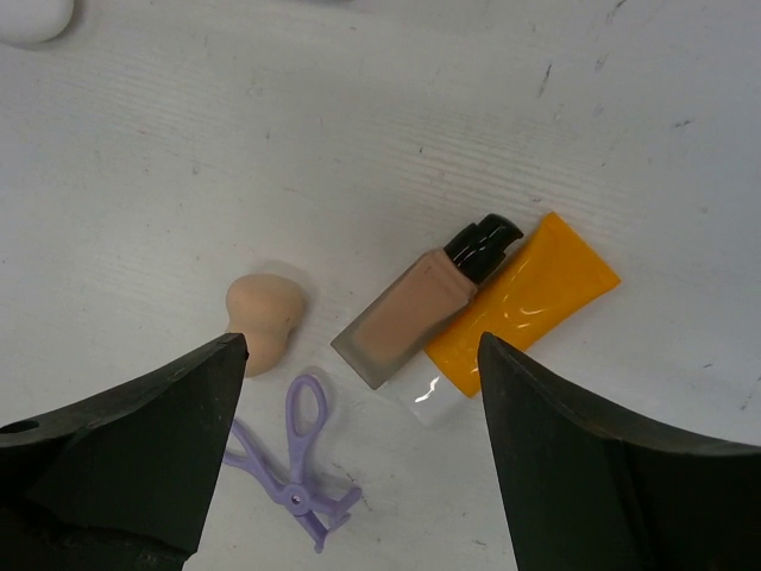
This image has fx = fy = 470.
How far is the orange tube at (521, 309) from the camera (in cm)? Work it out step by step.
Actual size ≈ 8.9 cm
Opposite edges: (450, 380), (587, 244)
Size in the image = √((587 - 450)² + (380 - 244)²) = 193 px
Depth = focal length × actual size / size in the image = 470 × 8.9 / 193 = 21.7 cm
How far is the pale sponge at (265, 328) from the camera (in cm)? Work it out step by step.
Actual size ≈ 5.1 cm
Opposite edges: (265, 274), (265, 371)
Size in the image = 371 - 274 = 97 px
Depth = focal length × actual size / size in the image = 470 × 5.1 / 97 = 24.7 cm
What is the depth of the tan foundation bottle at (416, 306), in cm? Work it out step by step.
Actual size ≈ 9.9 cm
Opposite edges: (353, 367), (507, 220)
Size in the image = √((507 - 353)² + (367 - 220)²) = 213 px
Depth = focal length × actual size / size in the image = 470 × 9.9 / 213 = 21.8 cm
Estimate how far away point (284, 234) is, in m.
0.253
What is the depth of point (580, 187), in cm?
21.9
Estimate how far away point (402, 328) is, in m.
0.216
